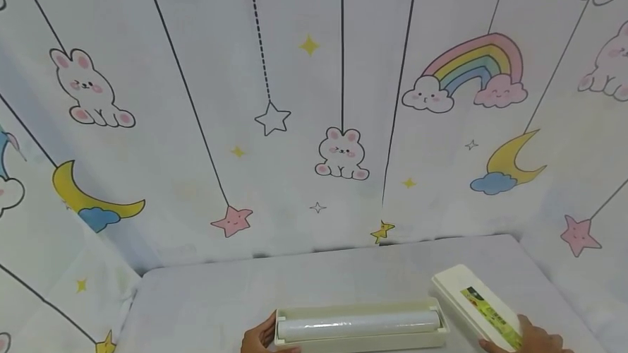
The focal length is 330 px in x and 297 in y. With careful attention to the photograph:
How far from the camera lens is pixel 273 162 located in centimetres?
70.1

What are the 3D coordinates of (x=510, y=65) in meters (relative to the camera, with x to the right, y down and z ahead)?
(0.343, -0.215, 0.589)

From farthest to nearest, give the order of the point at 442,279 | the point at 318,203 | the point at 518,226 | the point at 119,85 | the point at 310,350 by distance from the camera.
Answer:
the point at 518,226 > the point at 318,203 > the point at 442,279 > the point at 310,350 > the point at 119,85

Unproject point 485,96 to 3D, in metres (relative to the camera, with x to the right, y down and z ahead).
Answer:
(0.325, -0.167, 0.632)

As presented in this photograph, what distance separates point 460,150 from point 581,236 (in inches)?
13.15

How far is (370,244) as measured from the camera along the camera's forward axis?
0.885m

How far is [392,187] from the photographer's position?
0.776 m

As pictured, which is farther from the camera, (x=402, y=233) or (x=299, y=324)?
(x=402, y=233)

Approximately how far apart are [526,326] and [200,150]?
71.3cm

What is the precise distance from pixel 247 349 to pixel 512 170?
0.713 metres

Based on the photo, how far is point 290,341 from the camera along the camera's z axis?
0.631 m

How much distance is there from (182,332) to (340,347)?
1.127ft

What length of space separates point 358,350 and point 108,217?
2.052 ft

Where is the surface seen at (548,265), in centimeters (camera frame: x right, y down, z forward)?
(58.0, 24.4, 77.5)

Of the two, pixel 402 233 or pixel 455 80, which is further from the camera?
pixel 402 233

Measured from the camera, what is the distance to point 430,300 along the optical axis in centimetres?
75.2

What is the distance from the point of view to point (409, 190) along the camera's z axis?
2.575ft

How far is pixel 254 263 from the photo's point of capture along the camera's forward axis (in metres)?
0.861

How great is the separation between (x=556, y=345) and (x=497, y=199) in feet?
1.303

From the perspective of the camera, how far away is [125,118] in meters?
0.580

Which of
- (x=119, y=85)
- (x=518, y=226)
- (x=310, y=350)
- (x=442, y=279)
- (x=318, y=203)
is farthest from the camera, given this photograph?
(x=518, y=226)

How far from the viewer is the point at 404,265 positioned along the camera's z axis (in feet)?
2.862
